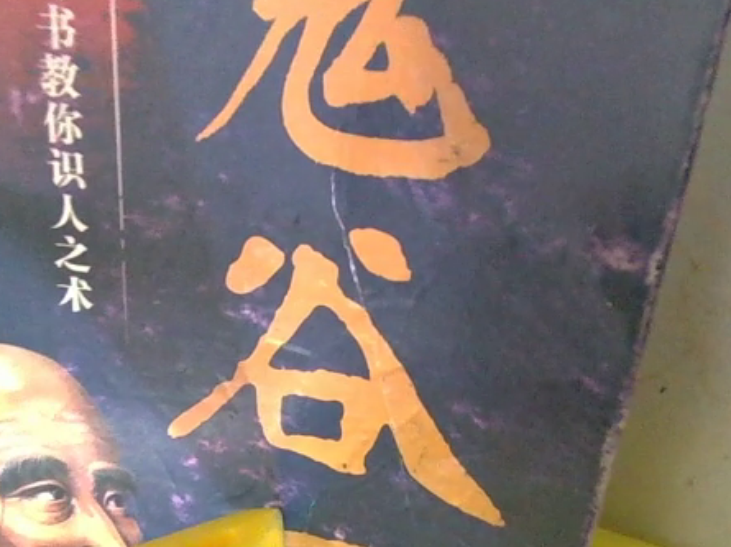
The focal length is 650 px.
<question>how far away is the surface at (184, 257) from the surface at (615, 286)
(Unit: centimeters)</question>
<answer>5.1 cm</answer>
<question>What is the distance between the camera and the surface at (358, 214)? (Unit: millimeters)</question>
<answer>70 mm</answer>
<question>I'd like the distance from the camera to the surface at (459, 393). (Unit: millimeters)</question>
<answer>69 mm</answer>
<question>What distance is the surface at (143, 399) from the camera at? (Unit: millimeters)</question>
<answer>90 mm</answer>
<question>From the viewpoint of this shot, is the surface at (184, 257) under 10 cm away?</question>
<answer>yes</answer>
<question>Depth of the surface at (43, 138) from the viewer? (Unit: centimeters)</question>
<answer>8.5 cm</answer>
